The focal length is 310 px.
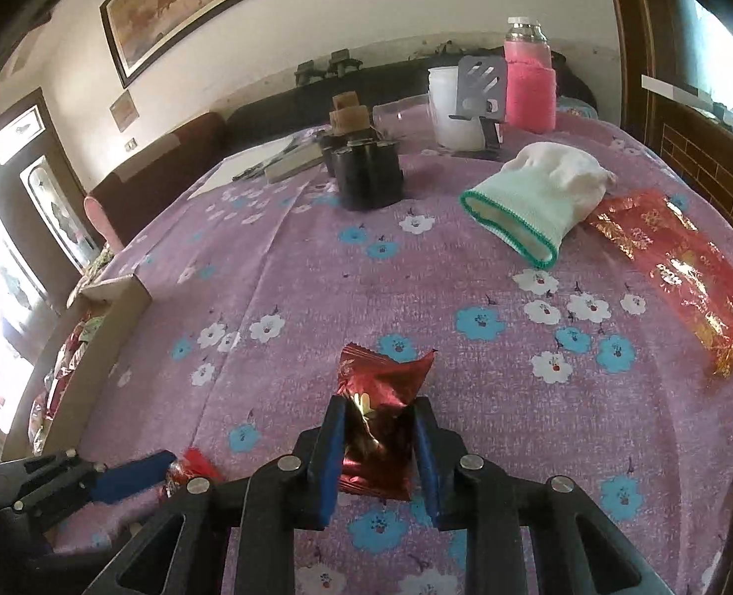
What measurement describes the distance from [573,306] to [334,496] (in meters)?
0.153

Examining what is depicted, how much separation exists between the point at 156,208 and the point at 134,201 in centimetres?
13.3

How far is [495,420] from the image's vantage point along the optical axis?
11.5cm

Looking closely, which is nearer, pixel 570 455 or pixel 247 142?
pixel 570 455

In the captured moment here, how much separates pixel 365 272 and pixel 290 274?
5.9 centimetres

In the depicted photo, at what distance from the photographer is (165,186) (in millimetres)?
1203

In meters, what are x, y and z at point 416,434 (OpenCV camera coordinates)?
(0.017, 0.046, 0.095)

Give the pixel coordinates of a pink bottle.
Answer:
(528, 79)

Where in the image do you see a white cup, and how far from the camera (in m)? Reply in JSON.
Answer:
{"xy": [451, 108], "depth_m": 0.281}

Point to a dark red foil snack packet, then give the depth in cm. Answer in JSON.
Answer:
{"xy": [379, 401], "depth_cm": 10.8}

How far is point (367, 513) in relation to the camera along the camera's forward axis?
0.100m

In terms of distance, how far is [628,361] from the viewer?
0.110 metres

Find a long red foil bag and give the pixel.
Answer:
(677,267)

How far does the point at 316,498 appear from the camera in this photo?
2.53 inches

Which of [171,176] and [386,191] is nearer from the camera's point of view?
[386,191]

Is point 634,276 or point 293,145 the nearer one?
point 634,276

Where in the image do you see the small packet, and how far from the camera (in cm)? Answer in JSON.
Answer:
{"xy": [195, 468], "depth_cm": 12.0}

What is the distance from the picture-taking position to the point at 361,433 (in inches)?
4.15

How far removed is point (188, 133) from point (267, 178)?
1.413 meters

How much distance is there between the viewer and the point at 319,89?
3.918 ft

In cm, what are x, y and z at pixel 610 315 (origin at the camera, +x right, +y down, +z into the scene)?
(13.5, 0.7, 13.1)

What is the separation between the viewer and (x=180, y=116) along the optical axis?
153.2 cm
